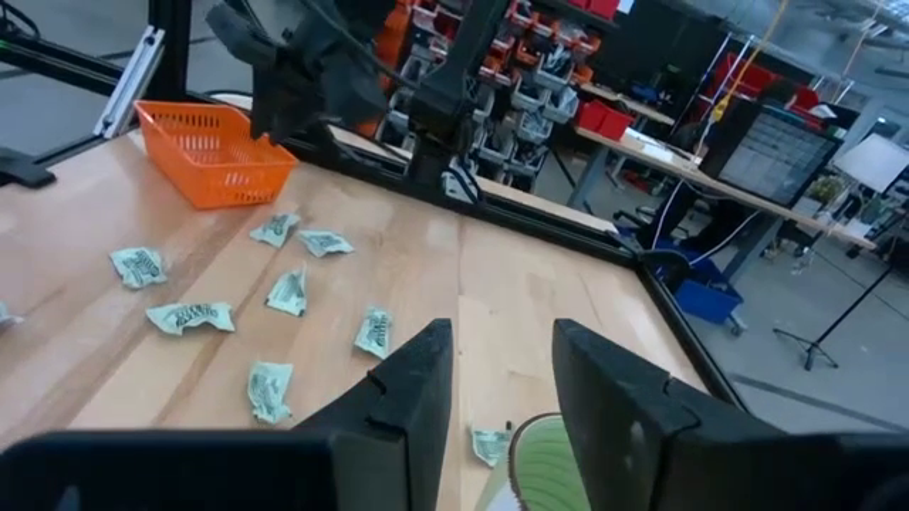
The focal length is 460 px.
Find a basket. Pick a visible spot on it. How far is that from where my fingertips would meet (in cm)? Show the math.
Where the fingertips would meet: pixel (502, 337), depth ~ 10.9 cm
Basket: pixel (225, 169), depth ~ 44.7 cm
Ahead = object depth - fingertip depth = 44.7 - 10.9 = 33.8 cm
Right of the fingertips ~ -23.8 cm
Down from the fingertips ~ -10.7 cm
Distance = sqrt(ahead**2 + right**2 + down**2) = sqrt(33.8**2 + (-23.8)**2 + (-10.7)**2) = 42.7 cm
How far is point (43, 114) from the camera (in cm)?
202.5
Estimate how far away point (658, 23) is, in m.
3.821
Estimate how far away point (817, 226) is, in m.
2.422
